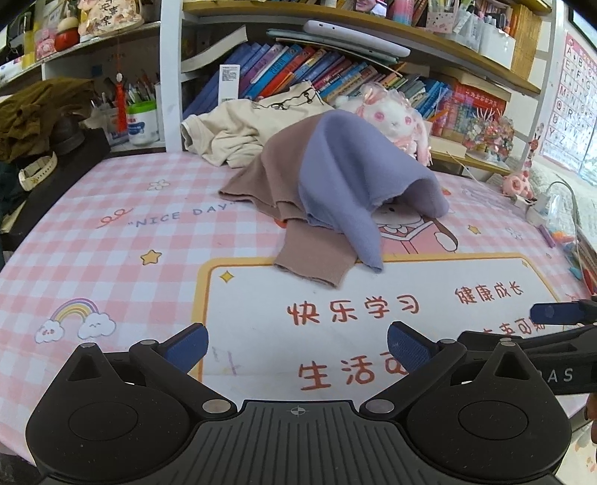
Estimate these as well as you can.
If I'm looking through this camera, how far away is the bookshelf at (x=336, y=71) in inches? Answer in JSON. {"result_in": 20.4}
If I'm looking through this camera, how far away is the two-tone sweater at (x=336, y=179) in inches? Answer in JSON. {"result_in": 12.2}
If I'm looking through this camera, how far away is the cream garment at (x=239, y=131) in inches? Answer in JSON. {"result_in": 19.3}
